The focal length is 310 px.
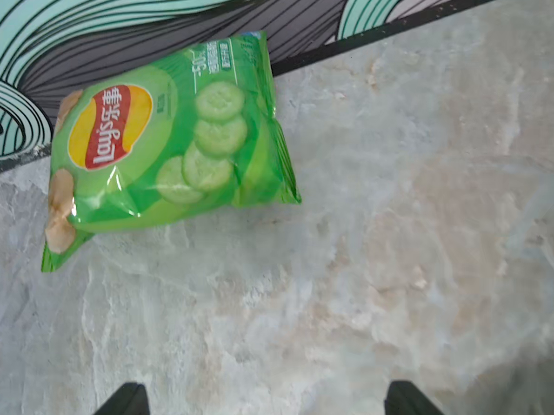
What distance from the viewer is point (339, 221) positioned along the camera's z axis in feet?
0.827

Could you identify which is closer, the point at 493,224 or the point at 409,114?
the point at 493,224

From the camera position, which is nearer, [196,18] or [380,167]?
[380,167]

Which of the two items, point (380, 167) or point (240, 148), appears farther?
point (380, 167)

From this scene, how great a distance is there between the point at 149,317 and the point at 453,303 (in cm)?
23.0

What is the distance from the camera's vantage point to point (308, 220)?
25.7cm

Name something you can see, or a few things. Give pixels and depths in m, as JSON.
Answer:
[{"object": "light green bag", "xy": [163, 148], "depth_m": 0.222}]

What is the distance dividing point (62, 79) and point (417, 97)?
0.343m

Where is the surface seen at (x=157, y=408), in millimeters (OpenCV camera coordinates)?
(-90, 141, 226)

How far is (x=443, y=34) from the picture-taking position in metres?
0.298

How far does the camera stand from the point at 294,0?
30.1 cm

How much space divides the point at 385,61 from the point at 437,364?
241mm

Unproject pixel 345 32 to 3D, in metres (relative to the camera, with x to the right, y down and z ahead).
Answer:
(0.071, -0.170, 0.336)

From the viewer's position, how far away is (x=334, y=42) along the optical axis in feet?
1.112

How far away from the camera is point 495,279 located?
22.0cm

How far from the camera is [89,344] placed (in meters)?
0.253

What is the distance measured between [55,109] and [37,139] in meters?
0.052

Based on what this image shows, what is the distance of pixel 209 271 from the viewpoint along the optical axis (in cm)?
25.6
